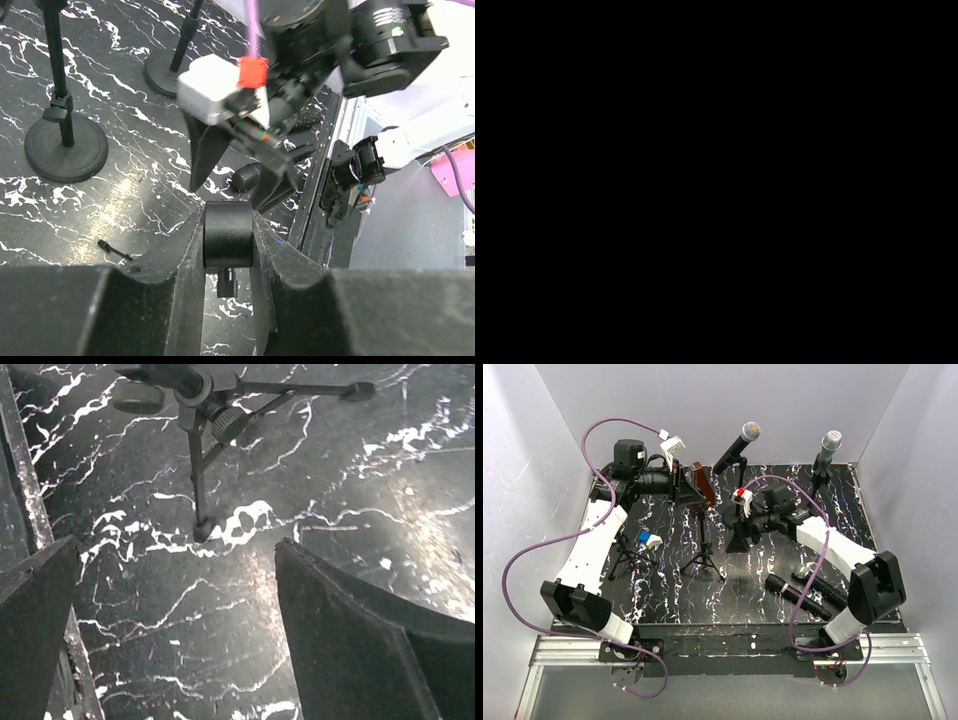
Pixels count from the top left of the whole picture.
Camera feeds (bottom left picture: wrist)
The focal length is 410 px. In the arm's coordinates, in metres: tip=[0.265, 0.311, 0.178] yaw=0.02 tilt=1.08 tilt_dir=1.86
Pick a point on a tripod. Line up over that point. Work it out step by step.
Tripod: at (194, 386)
Going straight down, the gripper lands at: (275, 552)
Error right in the image ≈ -0.012 m
Error up in the image ≈ 0.082 m
Image right, in the arm's axes = (cos(yaw), sin(yaw)) = (cos(0.02), sin(0.02)) = (1.000, 0.020)
Image up, in the arm's axes = (-sin(yaw), cos(yaw)) = (-0.020, 1.000)
Move = error right × image right + error up × image up = -0.012 × (1.000, 0.020) + 0.082 × (-0.020, 1.000) = (-0.014, 0.082) m
Goal = tip + move = (0.265, 0.311) + (-0.014, 0.082) = (0.251, 0.393) m
Distance to move = √((-0.014)² + 0.082²) = 0.083 m
Lined up already (within 0.02 m)? 0.083 ≥ 0.02, so no
